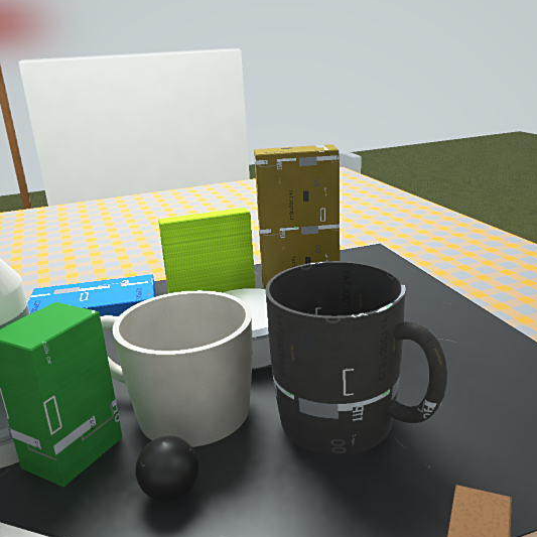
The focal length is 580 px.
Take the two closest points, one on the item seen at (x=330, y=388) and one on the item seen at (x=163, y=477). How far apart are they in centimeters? 6.0 cm.
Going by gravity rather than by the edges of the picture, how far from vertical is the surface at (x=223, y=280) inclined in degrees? 0°.
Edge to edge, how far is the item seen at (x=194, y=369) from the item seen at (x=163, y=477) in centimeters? 1.9 cm.
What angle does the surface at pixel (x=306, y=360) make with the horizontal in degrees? 89°.
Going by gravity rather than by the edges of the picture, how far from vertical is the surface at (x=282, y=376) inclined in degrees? 3°.
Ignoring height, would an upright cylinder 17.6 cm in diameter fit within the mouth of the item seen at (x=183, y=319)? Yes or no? No.
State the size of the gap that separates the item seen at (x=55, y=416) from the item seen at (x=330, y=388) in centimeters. 9.8 cm.
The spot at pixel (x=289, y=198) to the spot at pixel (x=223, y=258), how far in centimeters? 7.9 cm.
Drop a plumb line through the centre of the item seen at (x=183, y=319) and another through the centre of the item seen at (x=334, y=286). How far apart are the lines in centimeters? 9.6 cm.
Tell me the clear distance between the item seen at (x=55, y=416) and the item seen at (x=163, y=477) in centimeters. 4.1 cm.
